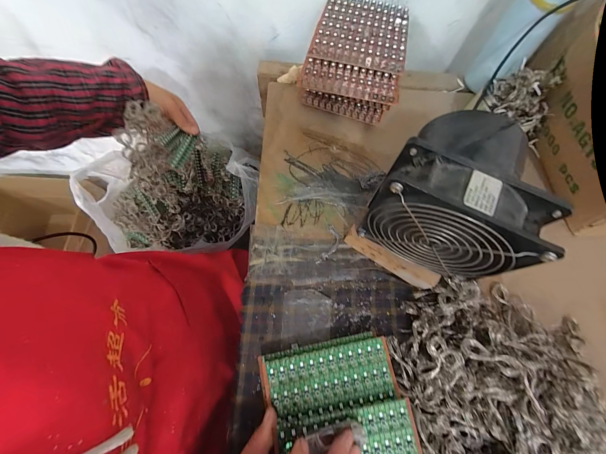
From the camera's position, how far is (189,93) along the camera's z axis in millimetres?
587

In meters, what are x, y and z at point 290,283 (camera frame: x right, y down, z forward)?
(-0.014, 0.066, 0.304)

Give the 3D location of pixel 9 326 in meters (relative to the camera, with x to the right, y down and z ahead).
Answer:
(-0.160, 0.054, 0.141)

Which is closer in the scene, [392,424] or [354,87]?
[392,424]

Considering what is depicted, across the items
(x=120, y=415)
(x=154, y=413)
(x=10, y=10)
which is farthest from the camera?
(x=10, y=10)

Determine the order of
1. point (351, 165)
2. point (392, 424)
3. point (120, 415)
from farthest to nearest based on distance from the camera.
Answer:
point (351, 165)
point (392, 424)
point (120, 415)

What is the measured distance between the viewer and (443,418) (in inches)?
9.95

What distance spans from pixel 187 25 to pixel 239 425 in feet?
1.938

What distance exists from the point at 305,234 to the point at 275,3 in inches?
14.80

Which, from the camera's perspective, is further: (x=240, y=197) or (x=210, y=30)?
(x=240, y=197)

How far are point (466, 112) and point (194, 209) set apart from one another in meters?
0.529

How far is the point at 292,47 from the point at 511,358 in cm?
54.2

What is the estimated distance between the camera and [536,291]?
0.323 m

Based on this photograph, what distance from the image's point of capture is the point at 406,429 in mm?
232

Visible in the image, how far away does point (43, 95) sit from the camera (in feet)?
1.047

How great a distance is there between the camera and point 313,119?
1.269 ft

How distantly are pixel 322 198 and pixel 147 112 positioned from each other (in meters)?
0.298

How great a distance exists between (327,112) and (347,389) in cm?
35.6

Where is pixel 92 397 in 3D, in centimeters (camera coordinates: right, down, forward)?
(-13.5, 10.9, 16.5)

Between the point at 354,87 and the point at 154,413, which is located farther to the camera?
the point at 354,87

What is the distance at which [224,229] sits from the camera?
65.5 centimetres

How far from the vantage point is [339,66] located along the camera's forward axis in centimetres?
33.2

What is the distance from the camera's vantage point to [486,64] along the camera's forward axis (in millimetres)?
383
